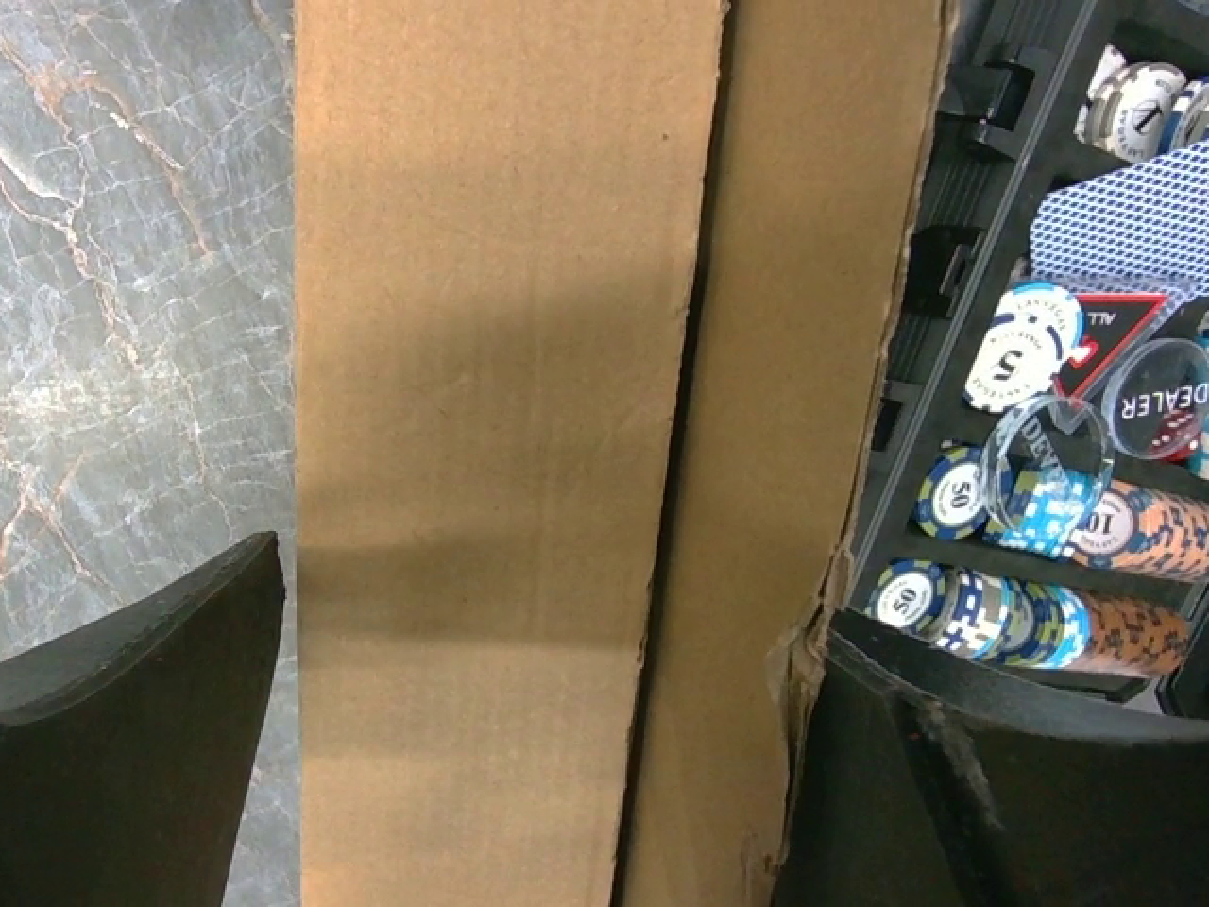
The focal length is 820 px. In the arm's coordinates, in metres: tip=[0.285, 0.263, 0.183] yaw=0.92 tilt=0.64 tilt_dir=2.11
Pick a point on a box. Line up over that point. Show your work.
Box: at (541, 773)
Going straight down, the gripper lands at: (486, 547)
Gap right in the image ≈ 0.006 m
Gap up in the image ≈ -0.037 m
Image right, in the arm's axes = (cos(yaw), sin(yaw)) = (cos(0.92), sin(0.92)) = (0.606, 0.796)
Image up, in the arm's axes = (-sin(yaw), cos(yaw)) = (-0.796, 0.606)
Move = gap right × image right + gap up × image up = 0.006 × (0.606, 0.796) + (-0.037) × (-0.796, 0.606) = (0.033, -0.018) m
New position = tip + move = (0.285, 0.263) + (0.033, -0.018) = (0.318, 0.245) m
Distance to move = √(0.033² + (-0.018)²) = 0.038 m
Lined up before moving (within 0.02 m)? 0.038 ≥ 0.02, so no
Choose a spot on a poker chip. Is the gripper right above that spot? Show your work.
Poker chip: at (951, 514)
Going straight down, the gripper lands at: (486, 547)
Gap right in the image ≈ 0.224 m
Gap up in the image ≈ -0.060 m (as if seen from straight overhead; perspective puts the point's pixel above the landing spot)
Image right, in the arm's axes = (cos(yaw), sin(yaw)) = (cos(0.92), sin(0.92)) = (0.606, 0.796)
Image up, in the arm's axes = (-sin(yaw), cos(yaw)) = (-0.796, 0.606)
Move = gap right × image right + gap up × image up = 0.224 × (0.606, 0.796) + (-0.060) × (-0.796, 0.606) = (0.184, 0.142) m
New position = tip + move = (0.285, 0.263) + (0.184, 0.142) = (0.469, 0.405) m
Distance to move = √(0.184² + 0.142²) = 0.232 m
Lined up (within 0.02 m)? 0.232 ≥ 0.02, so no
